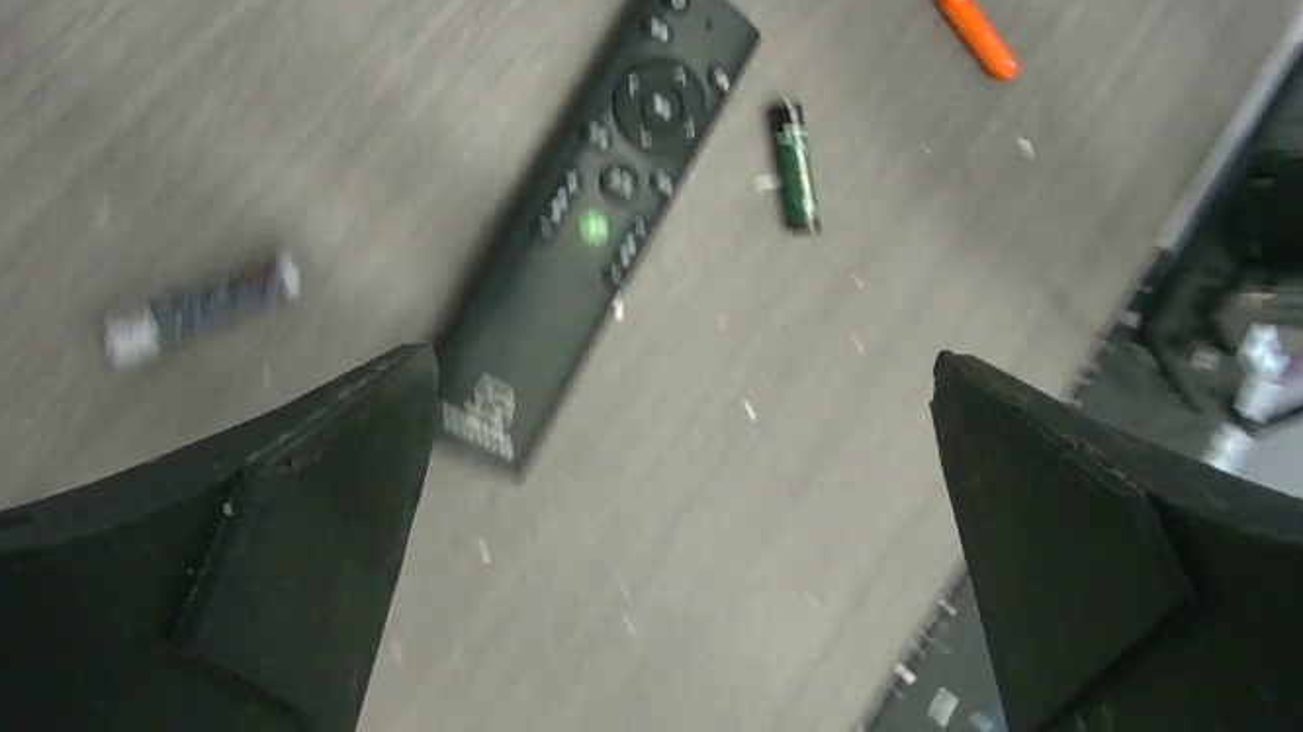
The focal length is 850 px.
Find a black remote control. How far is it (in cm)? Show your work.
Pixel: (644, 114)
Edge pixels: (529, 183), (644, 246)
Size in pixels = √((644 − 529)² + (246 − 183)²) = 131 px
Actual size ≈ 3.7 cm
Depth = focal length × actual size ÷ size in pixels = 850 × 3.7 ÷ 131 = 24.0 cm
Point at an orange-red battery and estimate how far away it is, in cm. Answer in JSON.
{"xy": [955, 2], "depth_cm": 30.3}
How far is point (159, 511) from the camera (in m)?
0.075
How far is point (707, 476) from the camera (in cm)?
27.7
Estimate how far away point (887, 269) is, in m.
0.308
